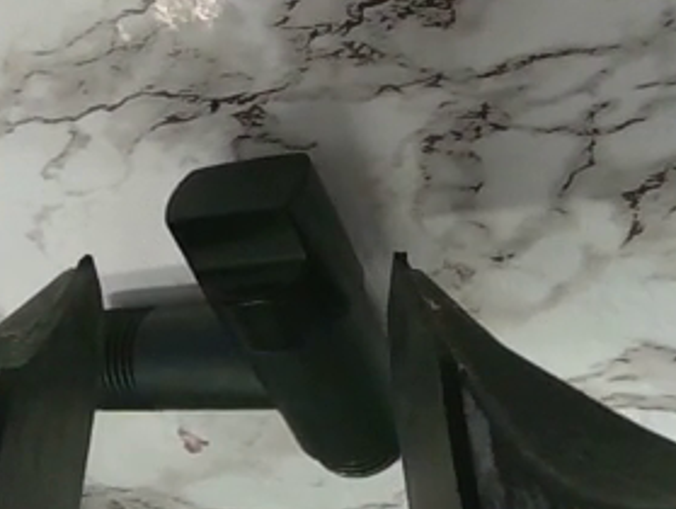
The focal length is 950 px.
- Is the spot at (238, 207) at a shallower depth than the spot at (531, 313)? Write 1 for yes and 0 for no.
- 1
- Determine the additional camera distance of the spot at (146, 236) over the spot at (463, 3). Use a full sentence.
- The spot at (146, 236) sits deeper in the scene than the spot at (463, 3), by 1.8 in.
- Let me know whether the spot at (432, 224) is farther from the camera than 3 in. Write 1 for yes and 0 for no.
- 1
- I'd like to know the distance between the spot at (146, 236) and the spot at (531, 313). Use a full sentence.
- A string stretched from the spot at (146, 236) to the spot at (531, 313) would measure 2.9 in.
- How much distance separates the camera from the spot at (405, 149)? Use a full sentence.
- The picture puts the spot at (405, 149) at a depth of 6.1 in.
